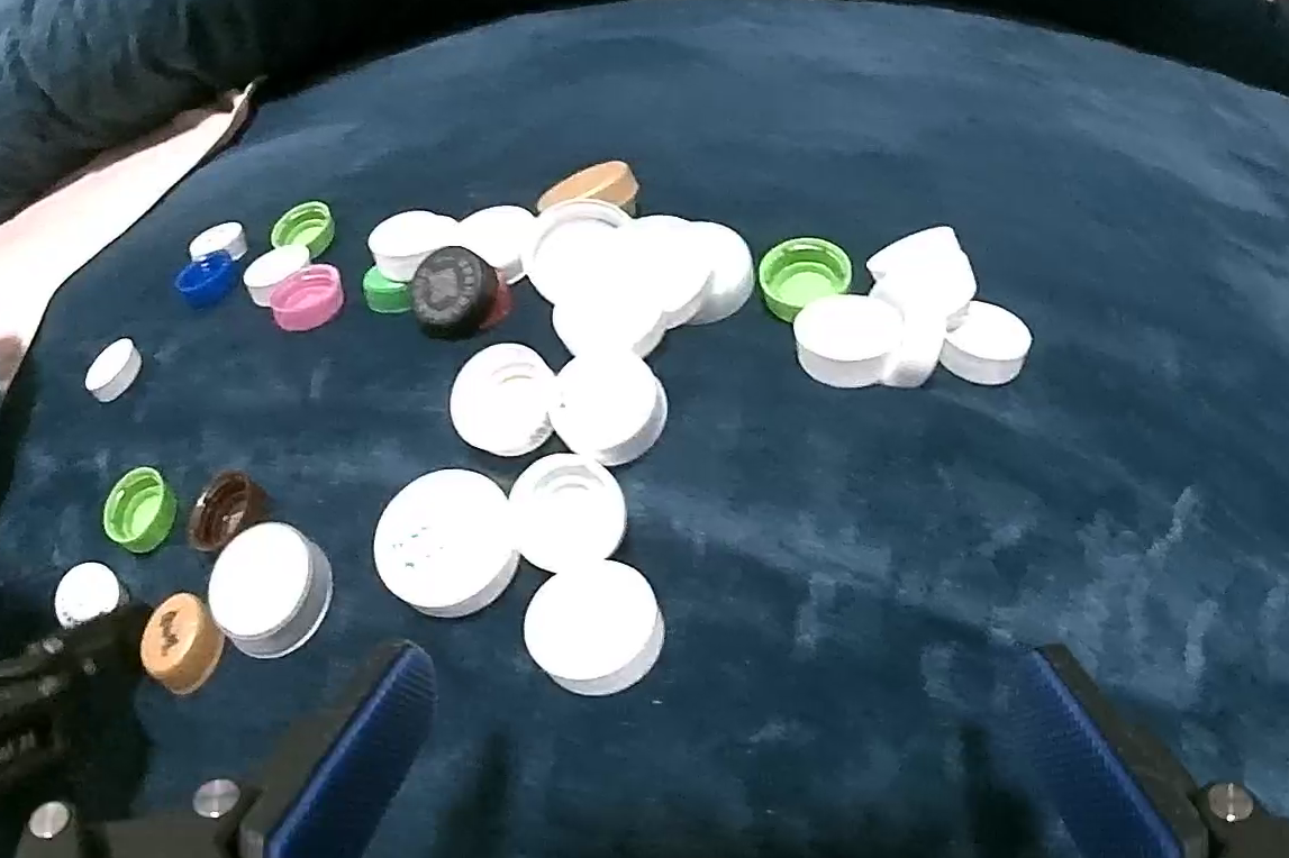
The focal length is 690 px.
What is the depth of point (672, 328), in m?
0.214
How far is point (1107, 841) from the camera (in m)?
0.070
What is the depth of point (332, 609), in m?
0.168
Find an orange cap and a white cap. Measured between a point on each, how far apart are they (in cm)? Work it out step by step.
Orange cap: at (182, 644), depth ~ 14.9 cm
White cap: at (595, 629), depth ~ 15.3 cm
Difference across the image ~ 12.4 cm
Depth difference = 15.3 - 14.9 = 0.4 cm
Straight-line distance = sqrt(difference across the image**2 + depth difference**2) = sqrt(12.4**2 + 0.4**2) = 12.4 cm
